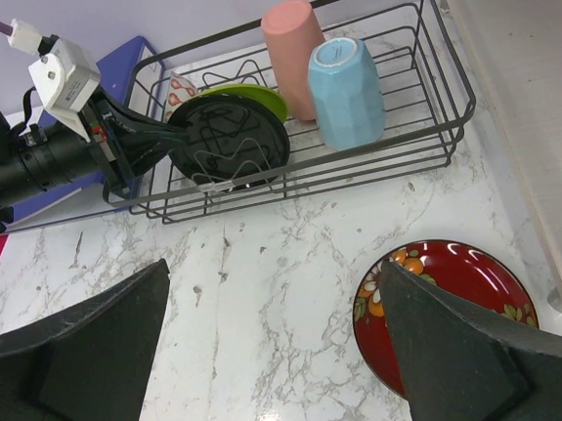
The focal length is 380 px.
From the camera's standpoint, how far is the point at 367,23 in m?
0.616

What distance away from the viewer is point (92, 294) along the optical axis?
1.687ft

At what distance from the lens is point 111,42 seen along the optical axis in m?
0.685

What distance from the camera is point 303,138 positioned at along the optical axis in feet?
1.755

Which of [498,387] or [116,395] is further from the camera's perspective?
[116,395]

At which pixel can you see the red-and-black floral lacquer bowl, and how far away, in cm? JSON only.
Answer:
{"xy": [465, 272], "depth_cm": 36.8}

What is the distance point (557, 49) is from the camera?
0.405 meters

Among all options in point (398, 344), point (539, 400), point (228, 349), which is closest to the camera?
point (539, 400)

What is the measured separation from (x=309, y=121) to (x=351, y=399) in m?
0.359

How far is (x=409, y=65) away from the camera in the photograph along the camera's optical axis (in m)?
0.536

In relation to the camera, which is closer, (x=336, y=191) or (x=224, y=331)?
(x=224, y=331)

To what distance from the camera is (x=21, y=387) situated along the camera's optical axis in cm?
6.4

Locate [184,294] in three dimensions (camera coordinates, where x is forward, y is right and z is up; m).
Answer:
(0.470, -0.120, -0.104)

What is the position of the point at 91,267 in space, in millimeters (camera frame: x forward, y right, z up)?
(540, -272, -81)

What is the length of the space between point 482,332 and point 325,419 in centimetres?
32.5

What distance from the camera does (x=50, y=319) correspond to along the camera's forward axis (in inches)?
3.58

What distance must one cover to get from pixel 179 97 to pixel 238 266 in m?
0.228

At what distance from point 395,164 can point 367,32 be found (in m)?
0.280
